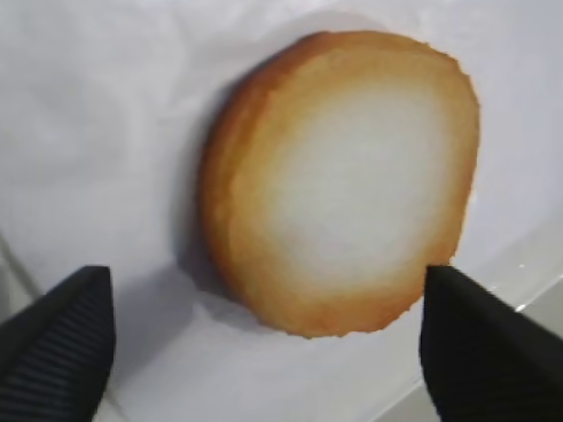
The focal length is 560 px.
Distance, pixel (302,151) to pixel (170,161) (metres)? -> approx. 0.036 metres
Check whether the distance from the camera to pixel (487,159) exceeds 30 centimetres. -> no
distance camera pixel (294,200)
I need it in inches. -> approx. 6.1 inches
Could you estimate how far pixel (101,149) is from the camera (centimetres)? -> approx. 14.0 centimetres
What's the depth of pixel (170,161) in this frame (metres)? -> approx. 0.151 metres
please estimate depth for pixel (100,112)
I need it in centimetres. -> approx. 13.6 centimetres
